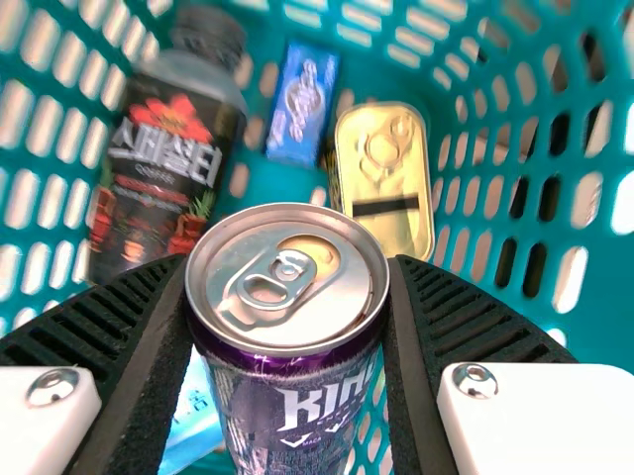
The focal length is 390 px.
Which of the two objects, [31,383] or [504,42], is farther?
[504,42]

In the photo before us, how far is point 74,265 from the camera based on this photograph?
21.5cm

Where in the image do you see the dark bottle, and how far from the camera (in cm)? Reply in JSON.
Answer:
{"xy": [163, 163], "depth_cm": 19.3}

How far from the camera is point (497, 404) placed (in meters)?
0.062

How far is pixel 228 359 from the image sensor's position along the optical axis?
0.096 metres

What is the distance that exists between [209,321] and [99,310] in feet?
0.085

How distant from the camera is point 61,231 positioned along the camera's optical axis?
198mm

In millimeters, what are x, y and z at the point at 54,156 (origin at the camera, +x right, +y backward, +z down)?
(-122, -178, -35)

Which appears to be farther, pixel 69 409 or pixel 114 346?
pixel 114 346

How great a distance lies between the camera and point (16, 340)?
7.9 cm

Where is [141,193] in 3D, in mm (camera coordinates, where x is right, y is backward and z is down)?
(-88, -193, -19)

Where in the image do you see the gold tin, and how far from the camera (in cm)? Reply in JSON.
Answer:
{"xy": [385, 178], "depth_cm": 23.2}

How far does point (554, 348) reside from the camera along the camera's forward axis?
0.079 metres

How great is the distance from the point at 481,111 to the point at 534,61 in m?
0.042

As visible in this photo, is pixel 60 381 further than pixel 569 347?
No

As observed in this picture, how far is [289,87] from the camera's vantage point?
0.801ft

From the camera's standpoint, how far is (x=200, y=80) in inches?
7.87

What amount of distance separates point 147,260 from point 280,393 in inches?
5.13

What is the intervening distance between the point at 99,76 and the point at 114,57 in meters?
0.015
